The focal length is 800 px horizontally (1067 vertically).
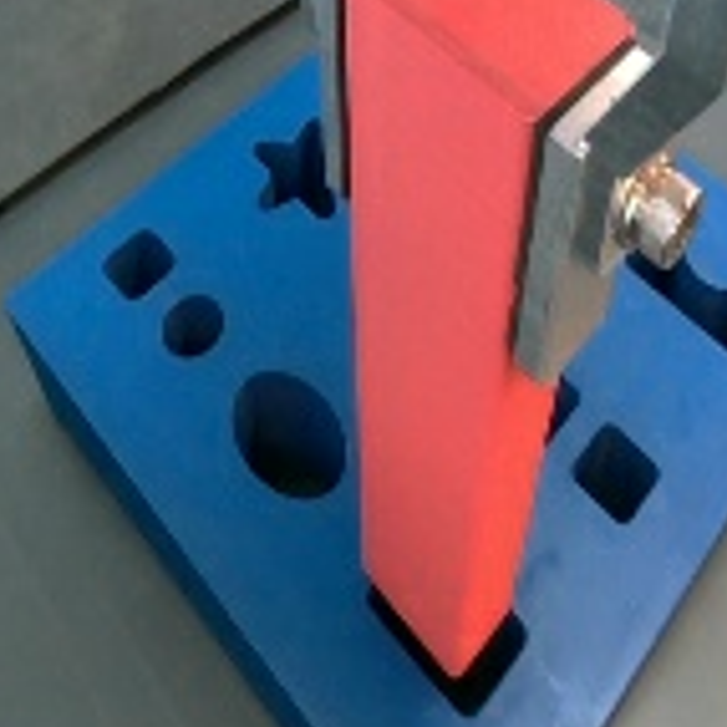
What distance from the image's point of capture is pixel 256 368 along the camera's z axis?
0.28 metres

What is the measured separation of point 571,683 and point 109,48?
1.053ft

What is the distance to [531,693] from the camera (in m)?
0.22

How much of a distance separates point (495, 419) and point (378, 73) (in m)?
0.06

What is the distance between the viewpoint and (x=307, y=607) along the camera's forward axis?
0.780 ft

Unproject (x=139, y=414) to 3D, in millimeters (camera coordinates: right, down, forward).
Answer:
(-75, 13, 272)

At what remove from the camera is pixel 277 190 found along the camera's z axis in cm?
34.9

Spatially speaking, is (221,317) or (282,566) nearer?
(282,566)

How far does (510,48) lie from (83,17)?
335 mm

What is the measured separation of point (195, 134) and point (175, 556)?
20.1cm

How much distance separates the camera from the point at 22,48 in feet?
1.27

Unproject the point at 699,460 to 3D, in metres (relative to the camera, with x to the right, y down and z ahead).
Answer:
(0.111, 0.024, 0.257)

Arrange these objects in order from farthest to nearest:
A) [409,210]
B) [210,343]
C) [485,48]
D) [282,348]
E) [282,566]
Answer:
[210,343] → [282,348] → [282,566] → [409,210] → [485,48]

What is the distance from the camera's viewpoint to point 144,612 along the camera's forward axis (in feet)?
0.96

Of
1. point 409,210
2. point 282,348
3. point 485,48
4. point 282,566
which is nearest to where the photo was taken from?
point 485,48

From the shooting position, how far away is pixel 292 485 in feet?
1.03

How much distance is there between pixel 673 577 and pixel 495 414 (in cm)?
11.5

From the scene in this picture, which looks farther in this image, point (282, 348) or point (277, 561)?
point (282, 348)

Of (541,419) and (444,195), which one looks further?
(541,419)

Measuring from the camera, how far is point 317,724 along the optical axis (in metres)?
0.22

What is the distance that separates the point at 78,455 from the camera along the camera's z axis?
324 mm

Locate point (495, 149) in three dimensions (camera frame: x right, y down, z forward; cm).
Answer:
(2.0, -2.4, 12.1)

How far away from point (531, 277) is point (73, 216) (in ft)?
1.01
